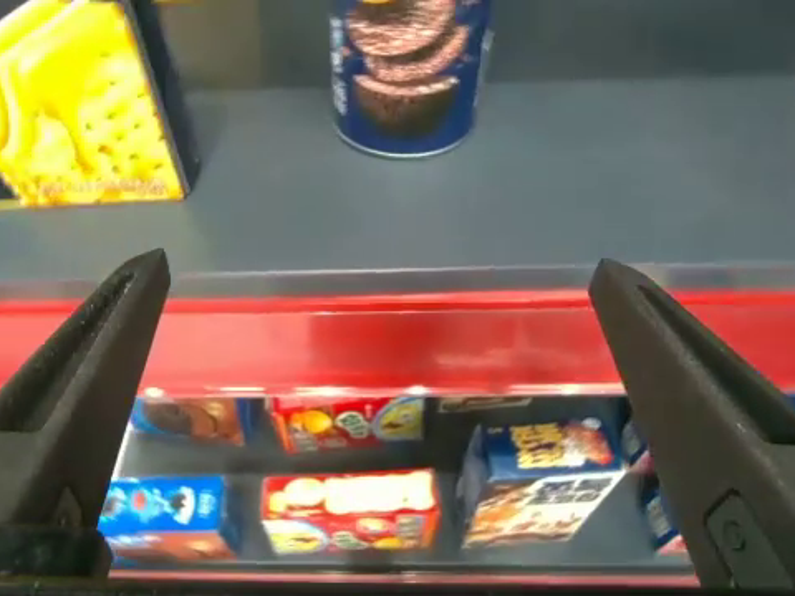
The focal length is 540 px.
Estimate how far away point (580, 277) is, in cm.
18.9
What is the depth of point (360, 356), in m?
0.196
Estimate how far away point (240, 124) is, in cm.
24.2
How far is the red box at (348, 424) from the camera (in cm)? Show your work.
Physical size ~ 14.4 cm
Edges: (275, 425), (423, 423)
Size in pixels = sqrt((423 - 275)**2 + (425 - 423)**2) = 148 px
Distance from the camera = focal length * physical size / size in pixels = 540 * 14.4 / 148 = 52.5 cm
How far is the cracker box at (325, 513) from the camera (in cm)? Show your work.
Physical size ~ 14.4 cm
Edges: (262, 516), (439, 508)
Size in pixels = sqrt((439 - 262)**2 + (516 - 508)**2) = 177 px
Distance from the camera = focal length * physical size / size in pixels = 540 * 14.4 / 177 = 43.9 cm
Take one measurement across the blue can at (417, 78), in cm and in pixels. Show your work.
Physical size ~ 5.7 cm
Edges: (333, 78), (482, 78)
Size in pixels = 482 - 333 = 149 px
